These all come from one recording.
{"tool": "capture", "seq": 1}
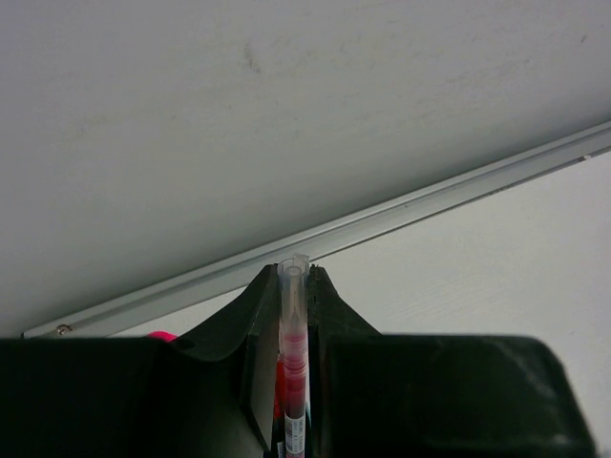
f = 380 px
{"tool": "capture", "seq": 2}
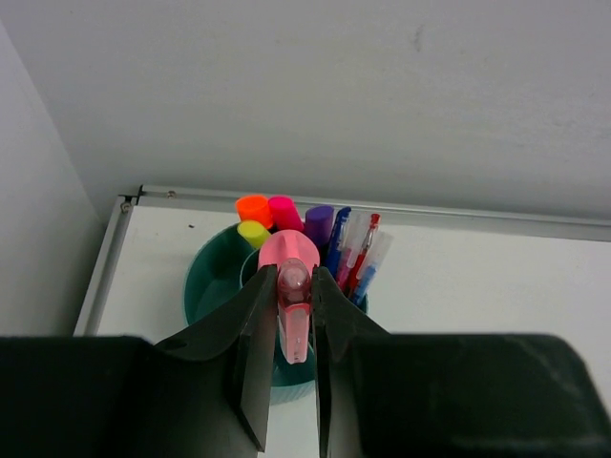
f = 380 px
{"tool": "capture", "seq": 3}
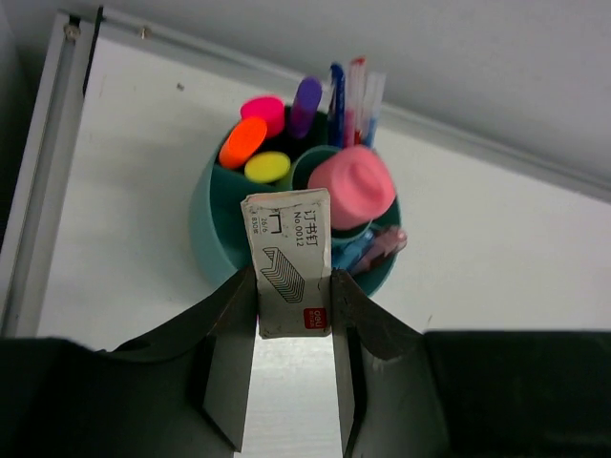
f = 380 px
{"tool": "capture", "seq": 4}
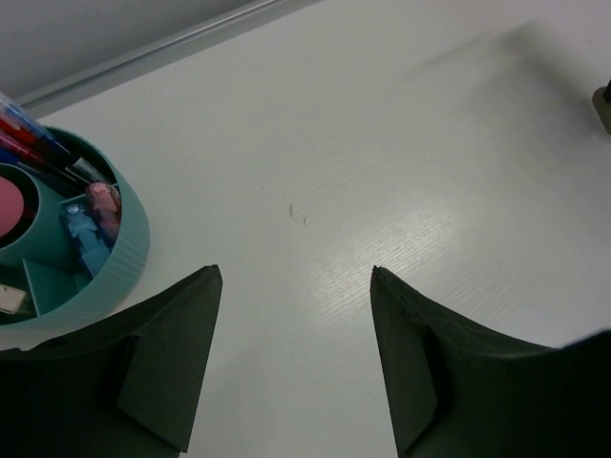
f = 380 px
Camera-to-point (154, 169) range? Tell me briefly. It's roughly 0.378m from the lens.
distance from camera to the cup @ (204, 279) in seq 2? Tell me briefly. 0.335m, roughly.
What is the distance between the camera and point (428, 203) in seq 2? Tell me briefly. Maybe 0.560m.
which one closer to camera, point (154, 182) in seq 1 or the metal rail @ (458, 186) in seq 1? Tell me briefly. Point (154, 182) in seq 1 is closer to the camera.
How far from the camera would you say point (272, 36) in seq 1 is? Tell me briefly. 0.276m.
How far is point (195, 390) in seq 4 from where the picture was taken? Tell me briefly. 0.121m, roughly.
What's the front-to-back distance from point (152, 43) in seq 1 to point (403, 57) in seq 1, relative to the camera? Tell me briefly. I'd say 0.096m.
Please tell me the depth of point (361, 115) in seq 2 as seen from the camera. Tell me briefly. About 0.432m from the camera.
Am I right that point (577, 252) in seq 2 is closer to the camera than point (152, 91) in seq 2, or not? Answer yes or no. no
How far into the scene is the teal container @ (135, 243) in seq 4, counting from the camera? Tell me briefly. Depth: 0.289m.
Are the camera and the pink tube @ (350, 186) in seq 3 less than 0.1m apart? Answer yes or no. no
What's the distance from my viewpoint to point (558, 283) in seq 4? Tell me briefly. About 0.393m.
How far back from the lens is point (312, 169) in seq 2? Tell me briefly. I'd estimate 0.498m.
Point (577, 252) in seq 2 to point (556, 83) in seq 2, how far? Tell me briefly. I'd say 0.240m.
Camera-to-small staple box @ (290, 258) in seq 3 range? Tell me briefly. Depth: 0.131m.
